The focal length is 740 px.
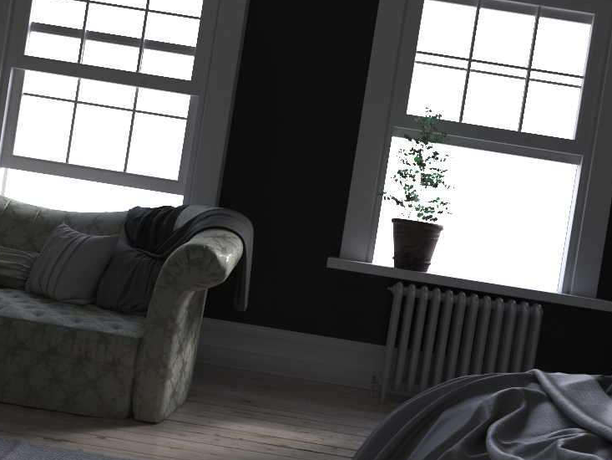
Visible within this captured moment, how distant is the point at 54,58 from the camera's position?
546cm

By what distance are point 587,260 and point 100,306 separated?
328cm

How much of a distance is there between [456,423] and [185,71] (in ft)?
12.1

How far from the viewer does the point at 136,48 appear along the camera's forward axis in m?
5.42

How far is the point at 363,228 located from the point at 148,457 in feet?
8.07

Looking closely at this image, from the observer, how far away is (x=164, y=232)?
462 cm

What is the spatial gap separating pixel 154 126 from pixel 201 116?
37cm

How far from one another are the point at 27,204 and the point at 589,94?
3936 millimetres

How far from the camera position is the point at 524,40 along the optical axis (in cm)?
522

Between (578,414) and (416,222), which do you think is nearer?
(578,414)

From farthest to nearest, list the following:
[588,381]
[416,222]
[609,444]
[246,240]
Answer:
[416,222], [246,240], [588,381], [609,444]

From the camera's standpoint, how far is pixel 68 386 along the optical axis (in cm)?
382

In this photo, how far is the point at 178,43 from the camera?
5.40 metres

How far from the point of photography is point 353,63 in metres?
5.39

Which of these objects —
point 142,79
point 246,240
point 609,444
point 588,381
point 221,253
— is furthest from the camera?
point 142,79

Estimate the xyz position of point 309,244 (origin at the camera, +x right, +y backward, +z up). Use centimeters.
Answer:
(3, -541, -11)

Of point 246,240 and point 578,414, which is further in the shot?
point 246,240

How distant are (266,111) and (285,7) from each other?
769 mm

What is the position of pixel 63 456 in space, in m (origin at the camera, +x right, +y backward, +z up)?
(-1.02, -3.16, -0.95)

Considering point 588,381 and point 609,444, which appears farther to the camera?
point 588,381

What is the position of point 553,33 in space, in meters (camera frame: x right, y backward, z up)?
(1.76, -5.20, 1.40)

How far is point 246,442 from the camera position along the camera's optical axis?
3.70m

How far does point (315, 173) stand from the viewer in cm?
541
